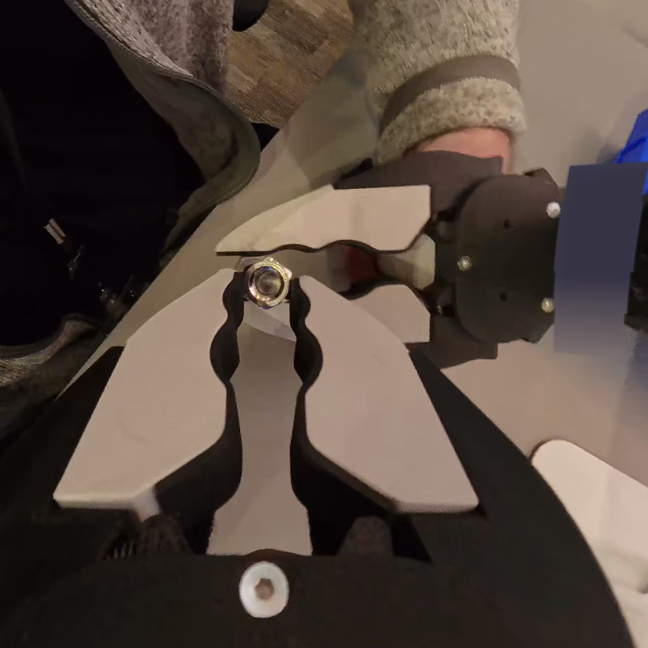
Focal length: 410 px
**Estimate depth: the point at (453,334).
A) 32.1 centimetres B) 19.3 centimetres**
B

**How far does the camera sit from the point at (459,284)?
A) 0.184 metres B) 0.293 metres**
A

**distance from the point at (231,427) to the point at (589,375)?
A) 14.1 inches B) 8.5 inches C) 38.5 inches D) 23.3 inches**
A

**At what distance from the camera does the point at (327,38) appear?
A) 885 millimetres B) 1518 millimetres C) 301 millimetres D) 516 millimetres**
B

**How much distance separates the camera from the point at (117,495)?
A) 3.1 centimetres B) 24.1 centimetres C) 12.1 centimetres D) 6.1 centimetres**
D

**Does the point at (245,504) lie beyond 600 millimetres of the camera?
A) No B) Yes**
A

